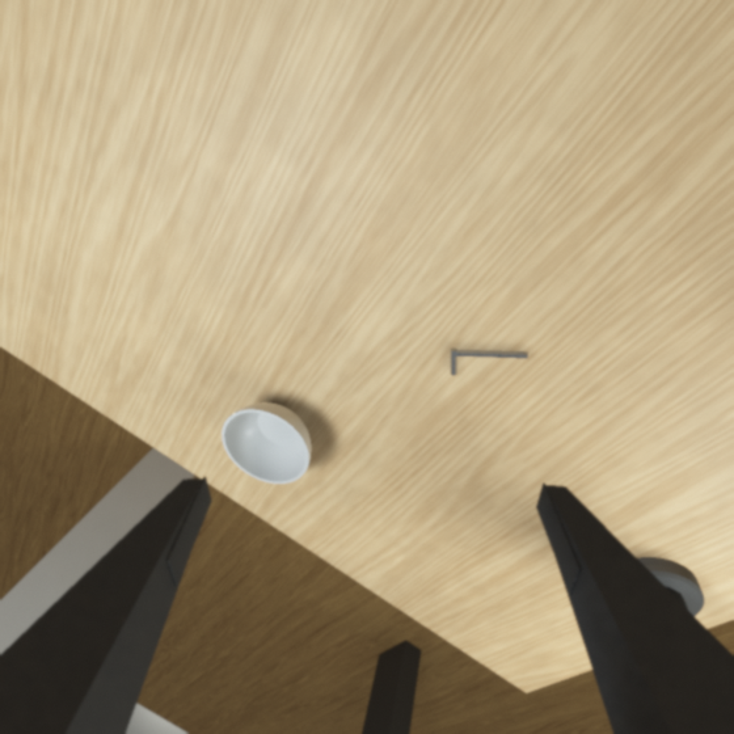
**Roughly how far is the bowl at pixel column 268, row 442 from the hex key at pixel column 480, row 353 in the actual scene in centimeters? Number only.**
26.7

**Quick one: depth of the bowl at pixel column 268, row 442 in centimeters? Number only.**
52.5

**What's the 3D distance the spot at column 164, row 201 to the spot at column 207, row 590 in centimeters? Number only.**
254.8

